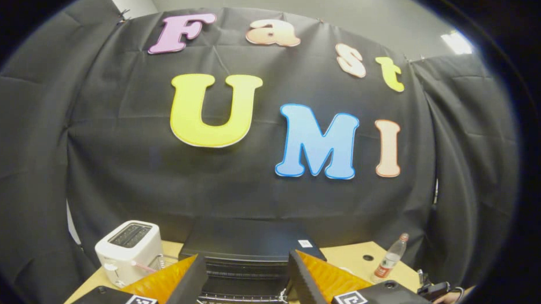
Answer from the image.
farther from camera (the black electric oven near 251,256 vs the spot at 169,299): The black electric oven near 251,256
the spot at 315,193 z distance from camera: 70.1 centimeters
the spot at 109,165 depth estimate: 52.8 centimeters
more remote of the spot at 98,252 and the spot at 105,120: The spot at 105,120
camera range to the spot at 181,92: 61.9 centimeters
